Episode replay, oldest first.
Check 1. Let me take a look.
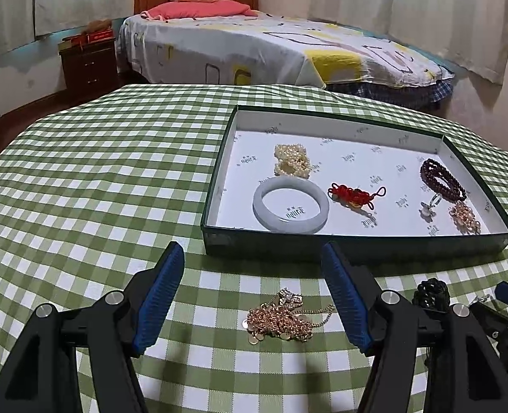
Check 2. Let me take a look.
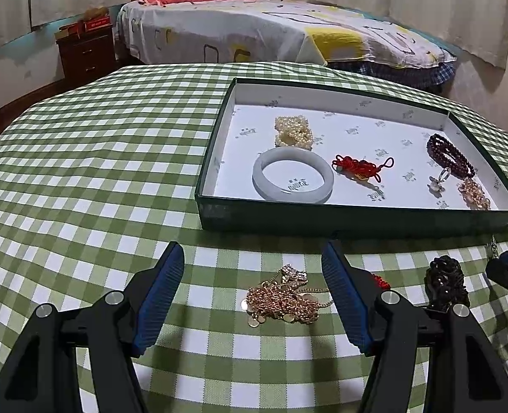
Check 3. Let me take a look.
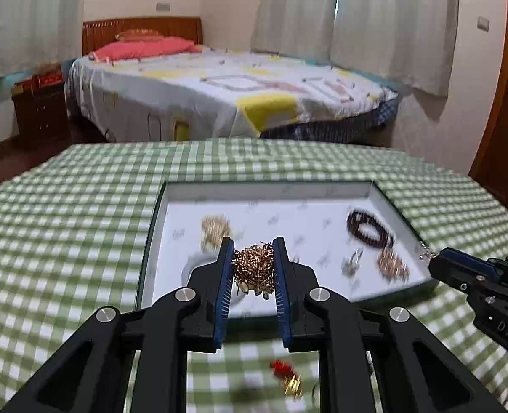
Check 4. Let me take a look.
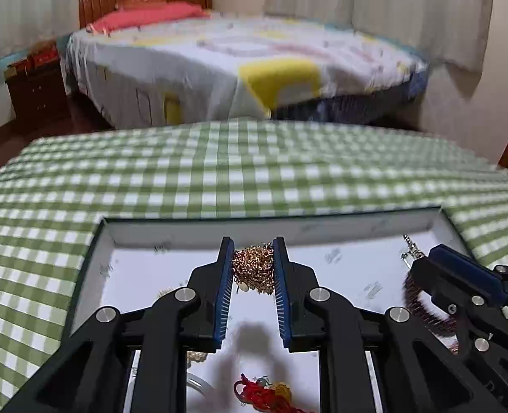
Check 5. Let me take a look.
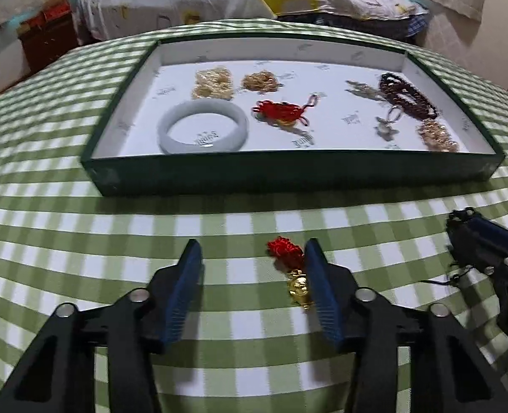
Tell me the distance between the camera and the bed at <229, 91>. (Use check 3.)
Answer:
66.2 cm from the camera.
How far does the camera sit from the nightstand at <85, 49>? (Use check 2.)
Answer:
The depth is 134.7 cm.
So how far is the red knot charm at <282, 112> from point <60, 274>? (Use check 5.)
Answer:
I'd say 19.0 cm.
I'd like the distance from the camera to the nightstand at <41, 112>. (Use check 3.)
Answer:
135.3 cm.
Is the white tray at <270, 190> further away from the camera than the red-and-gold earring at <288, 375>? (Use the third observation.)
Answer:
yes
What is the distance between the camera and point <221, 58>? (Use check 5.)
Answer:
The depth is 26.7 cm.
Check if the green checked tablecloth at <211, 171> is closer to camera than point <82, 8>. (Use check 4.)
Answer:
yes
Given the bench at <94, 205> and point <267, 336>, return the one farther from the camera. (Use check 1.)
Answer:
It would be the bench at <94, 205>.
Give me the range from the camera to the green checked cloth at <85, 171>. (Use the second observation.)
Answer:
The green checked cloth at <85, 171> sits about 21.3 cm away.
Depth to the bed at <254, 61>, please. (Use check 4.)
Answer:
Close to 44.4 cm.
